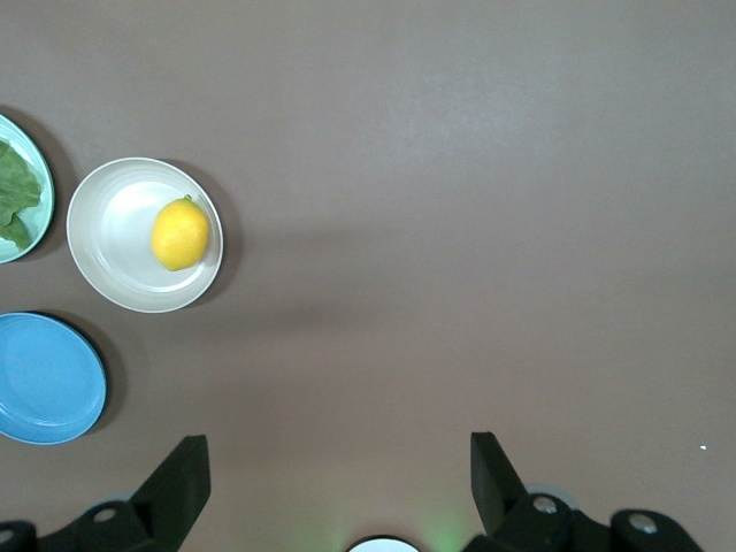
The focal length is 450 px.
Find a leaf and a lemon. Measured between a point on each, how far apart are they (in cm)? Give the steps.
Leaf: pixel (14, 232), depth ≈ 56.7 cm
Lemon: pixel (179, 232), depth ≈ 51.8 cm
Offset in the image plane ≈ 23.6 cm
Depth offset = 56.7 - 51.8 = 4.9 cm
Distance = sqrt(offset in the image plane^2 + depth offset^2) = sqrt(23.6^2 + 4.9^2) = 24.1 cm
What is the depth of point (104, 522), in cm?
10.0
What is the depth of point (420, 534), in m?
0.682
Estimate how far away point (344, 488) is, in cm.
66.6
